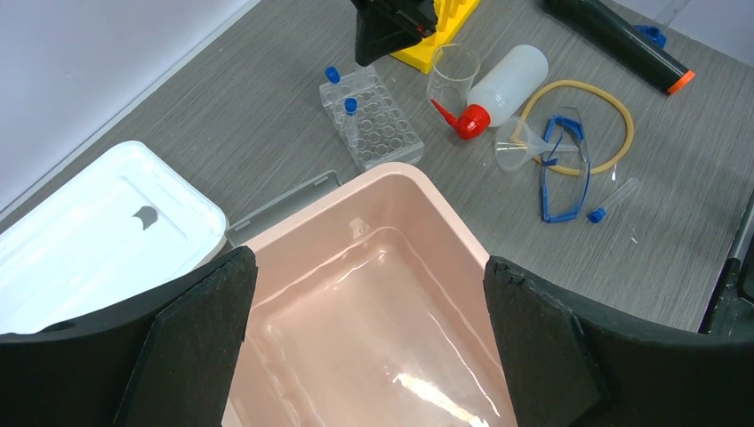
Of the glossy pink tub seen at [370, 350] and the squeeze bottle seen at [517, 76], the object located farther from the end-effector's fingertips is the squeeze bottle.
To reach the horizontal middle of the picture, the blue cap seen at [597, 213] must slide left.
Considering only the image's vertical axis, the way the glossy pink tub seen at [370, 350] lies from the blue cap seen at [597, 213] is down.
